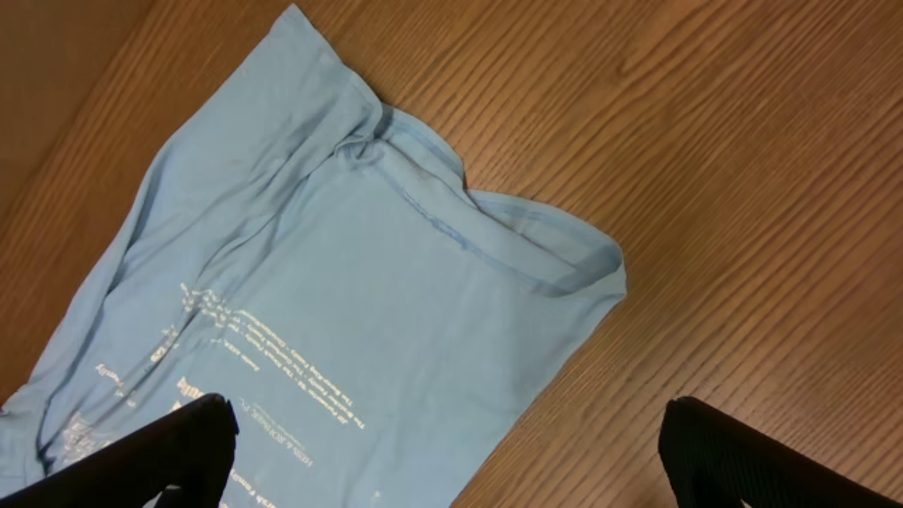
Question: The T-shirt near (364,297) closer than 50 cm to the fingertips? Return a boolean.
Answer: true

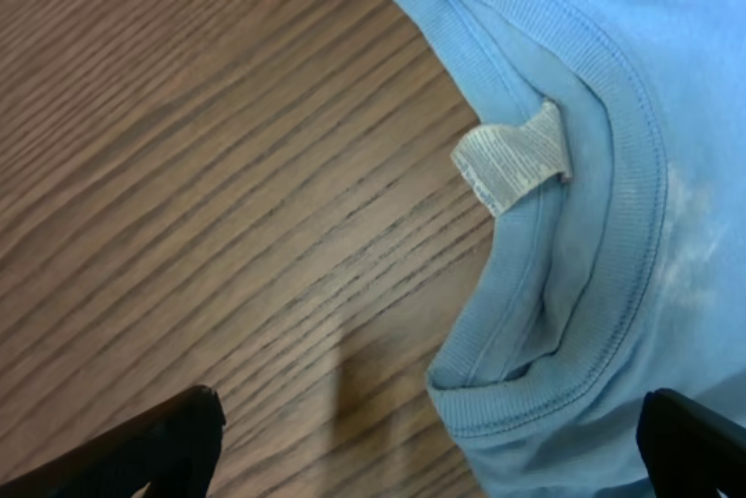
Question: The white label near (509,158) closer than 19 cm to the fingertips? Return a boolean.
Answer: true

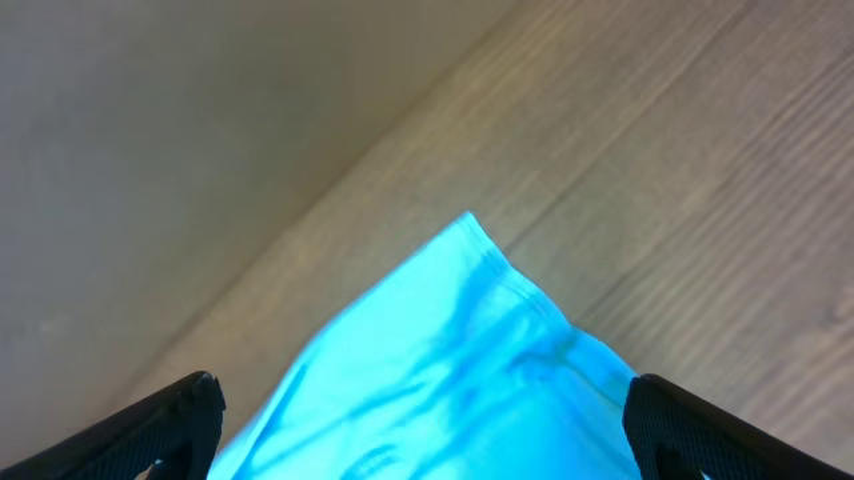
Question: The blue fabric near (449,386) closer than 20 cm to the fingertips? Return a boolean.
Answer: false

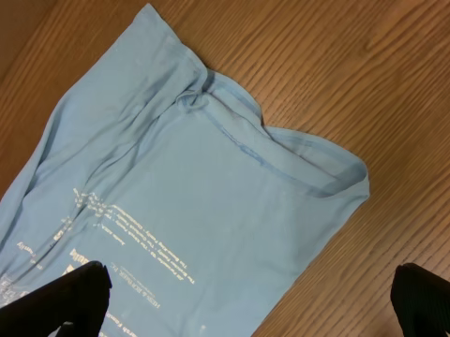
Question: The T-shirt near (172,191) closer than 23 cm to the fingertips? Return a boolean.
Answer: false

